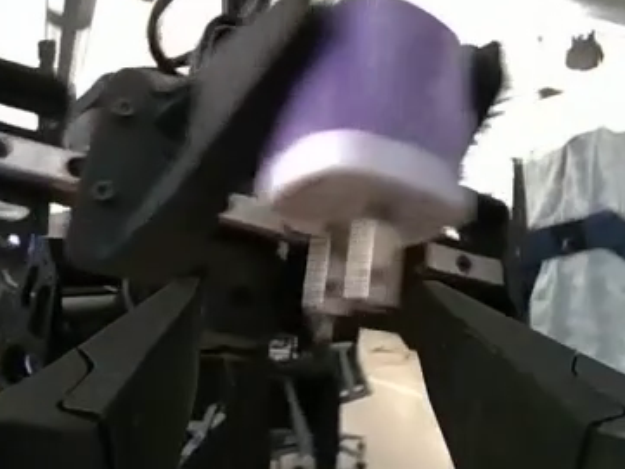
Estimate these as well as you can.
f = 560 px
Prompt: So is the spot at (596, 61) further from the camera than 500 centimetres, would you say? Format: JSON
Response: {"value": false}

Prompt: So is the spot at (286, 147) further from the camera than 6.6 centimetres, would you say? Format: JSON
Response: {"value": true}

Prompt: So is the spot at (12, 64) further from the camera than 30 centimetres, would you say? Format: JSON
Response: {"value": false}

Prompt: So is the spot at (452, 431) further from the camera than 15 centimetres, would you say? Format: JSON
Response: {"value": false}

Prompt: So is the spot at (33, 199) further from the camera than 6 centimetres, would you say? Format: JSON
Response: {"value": true}

